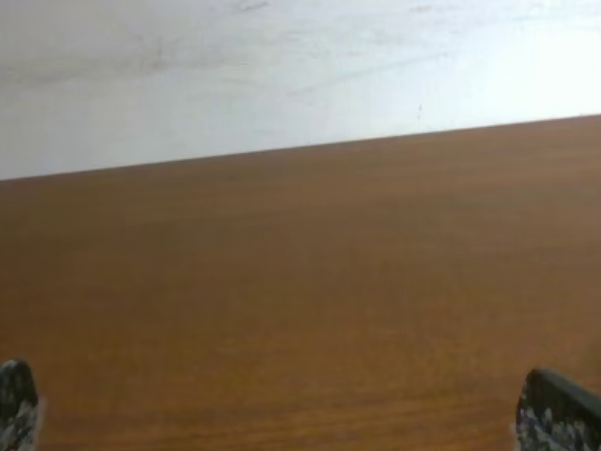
The z-distance from the camera to point (x=411, y=315) is 0.353 m.
For point (x=295, y=269) versus point (x=204, y=181), closer to the camera is point (x=295, y=269).
In camera coordinates, point (x=206, y=254) has a depth of 0.445 m.
The range from the camera to point (x=278, y=190) is 0.534 m.
Seen from the camera, point (x=33, y=393) lies at a depth of 0.093 m.
